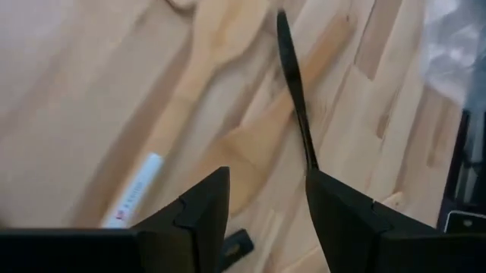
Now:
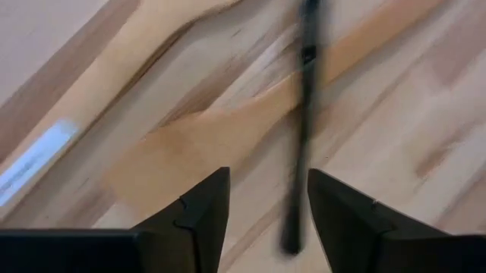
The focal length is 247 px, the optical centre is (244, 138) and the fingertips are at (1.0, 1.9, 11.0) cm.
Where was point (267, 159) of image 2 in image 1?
[287, 149]
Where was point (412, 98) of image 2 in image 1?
[356, 89]
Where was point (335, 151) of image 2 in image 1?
[324, 133]
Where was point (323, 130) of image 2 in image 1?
[312, 122]
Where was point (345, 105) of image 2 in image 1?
[319, 103]
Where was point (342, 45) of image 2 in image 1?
[305, 67]
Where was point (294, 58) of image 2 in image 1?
[282, 80]
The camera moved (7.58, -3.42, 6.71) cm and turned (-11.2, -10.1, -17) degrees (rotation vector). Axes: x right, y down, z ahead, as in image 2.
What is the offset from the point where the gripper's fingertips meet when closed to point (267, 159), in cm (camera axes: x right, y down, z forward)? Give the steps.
In image 1: (287, 149)
Lens distortion: small
With the camera's turn undone = (287, 149) rotated by (11.2, 10.1, 17) degrees = (335, 120)
Shift in x = 335 - 267 = 68 px
Pixels from centre = 335 - 244 = 91 px
Depth = (focal length * move right - pixels from centre * move ahead) / shift = (247 * 7.58 - 91 * 6.71) / 68 = (1872.26 - 610.61) / 68 = 1261.65 / 68 = 18.6 cm
Right of the camera = (x - centre x) * depth / focal length = (267 - 244) * 18.6 / 247 = 1.7 cm
Down from the camera = (y - centre y) * depth / focal length = (159 - 138) * 18.6 / 247 = 1.6 cm
Offset = (right, down, depth) - fingertips = (1.7, 1.6, 18.6) - (1.0, 1.9, 11.0) = (0.7, -0.3, 7.6) cm
If I closed now, would that point be between the fingertips? no
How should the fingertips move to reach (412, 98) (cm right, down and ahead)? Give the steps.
In image 1: (356, 89)
Lens distortion: small
With the camera's turn undone = (356, 89) rotated by (11.2, 10.1, 17) degrees = (440, 77)
Shift in x = 440 - 412 = 28 px
Pixels from centre = 440 - 244 = 196 px
Depth = (focal length * move right - pixels from centre * move ahead) / shift = (247 * 7.58 - 196 * 6.71) / 28 = (1872.26 - 1315.16) / 28 = 557.1 / 28 = 19.9 cm
Right of the camera: about 13.7 cm
Down from the camera: about -3.2 cm
Offset = (right, down, depth) - fingertips = (13.7, -3.2, 19.9) - (1.0, 1.9, 11.0) = (12.7, -5.1, 8.9) cm
If I closed now, would that point be between the fingertips? no
